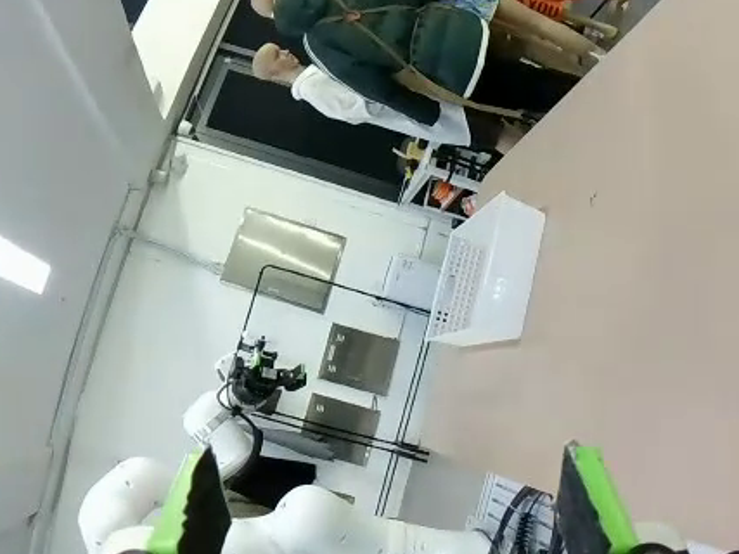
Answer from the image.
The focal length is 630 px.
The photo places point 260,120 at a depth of 4.64 metres.
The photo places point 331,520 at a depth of 0.94 metres.
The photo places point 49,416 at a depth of 3.50 metres.
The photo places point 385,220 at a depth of 4.52 metres.
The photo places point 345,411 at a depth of 4.14 metres.
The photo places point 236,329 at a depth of 4.17 metres.
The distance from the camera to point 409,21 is 2.15 metres.
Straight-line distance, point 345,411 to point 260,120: 2.24 metres.
